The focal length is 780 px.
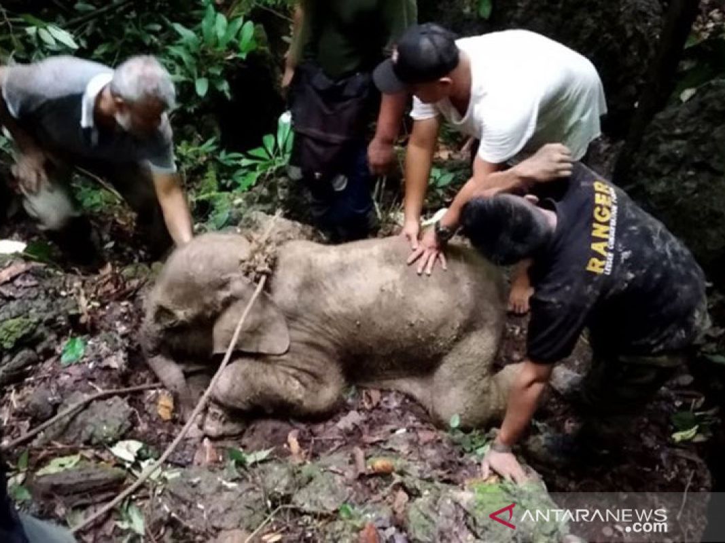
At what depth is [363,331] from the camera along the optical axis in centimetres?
378

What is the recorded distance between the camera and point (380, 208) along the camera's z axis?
4.98m

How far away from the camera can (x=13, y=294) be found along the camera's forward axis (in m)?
4.14

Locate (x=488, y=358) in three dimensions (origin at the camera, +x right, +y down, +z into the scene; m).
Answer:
(0.60, 0.41, 3.73)

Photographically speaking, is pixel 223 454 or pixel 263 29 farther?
pixel 263 29

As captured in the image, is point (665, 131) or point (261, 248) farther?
point (665, 131)

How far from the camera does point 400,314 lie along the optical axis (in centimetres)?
368

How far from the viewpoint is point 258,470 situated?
11.2ft

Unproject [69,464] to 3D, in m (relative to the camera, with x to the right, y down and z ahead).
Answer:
(-1.30, 0.86, 3.45)

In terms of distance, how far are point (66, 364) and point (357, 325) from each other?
1.53m

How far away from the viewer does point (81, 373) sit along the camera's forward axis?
3.96 m

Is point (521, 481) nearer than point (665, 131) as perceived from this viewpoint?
Yes

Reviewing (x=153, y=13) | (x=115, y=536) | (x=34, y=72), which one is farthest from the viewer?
(x=153, y=13)

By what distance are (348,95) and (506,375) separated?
164 centimetres

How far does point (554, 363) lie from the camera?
3.01 m

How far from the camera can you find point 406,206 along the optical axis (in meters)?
3.77

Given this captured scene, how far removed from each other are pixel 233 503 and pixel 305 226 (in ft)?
6.29

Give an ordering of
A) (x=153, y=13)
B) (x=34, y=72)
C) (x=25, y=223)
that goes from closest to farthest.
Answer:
(x=34, y=72), (x=25, y=223), (x=153, y=13)

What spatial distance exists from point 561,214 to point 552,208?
0.06 m

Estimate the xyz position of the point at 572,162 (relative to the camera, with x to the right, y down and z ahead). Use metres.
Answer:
(0.83, -0.43, 3.08)

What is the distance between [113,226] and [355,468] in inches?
96.1

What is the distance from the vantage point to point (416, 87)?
3212 mm

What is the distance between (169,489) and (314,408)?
0.81m
